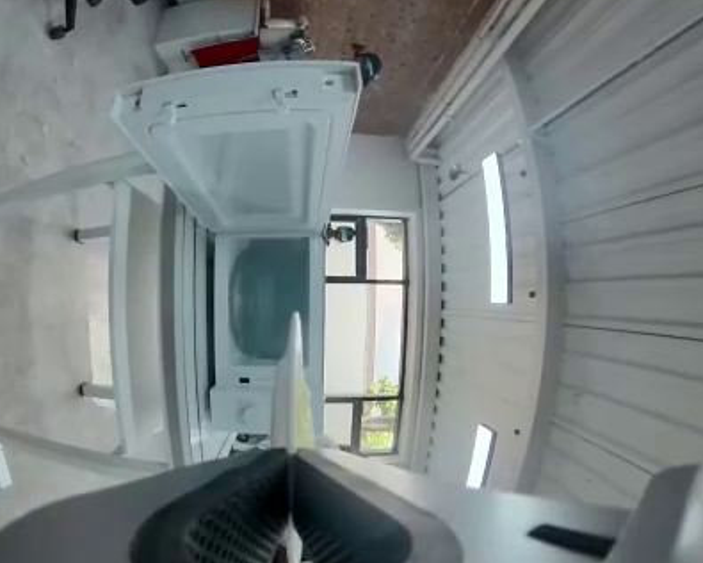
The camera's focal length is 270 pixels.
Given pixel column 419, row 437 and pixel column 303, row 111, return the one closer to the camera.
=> pixel column 303, row 111
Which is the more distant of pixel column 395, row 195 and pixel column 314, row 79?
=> pixel column 395, row 195
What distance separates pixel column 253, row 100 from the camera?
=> 0.19 meters
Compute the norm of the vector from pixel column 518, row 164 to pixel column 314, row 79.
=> 2.40 meters
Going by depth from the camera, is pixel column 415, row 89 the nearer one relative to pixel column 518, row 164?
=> nope
